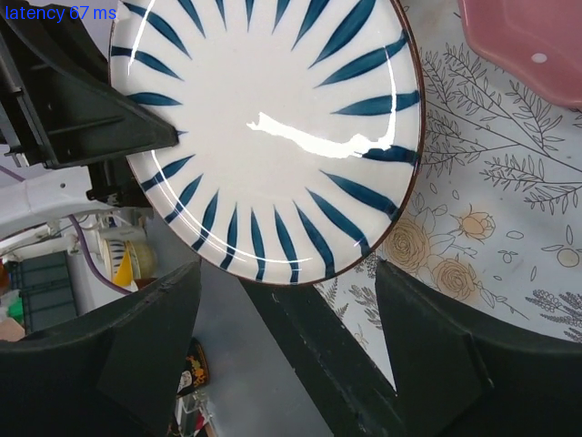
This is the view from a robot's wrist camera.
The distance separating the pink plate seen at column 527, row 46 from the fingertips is 147 millimetres.
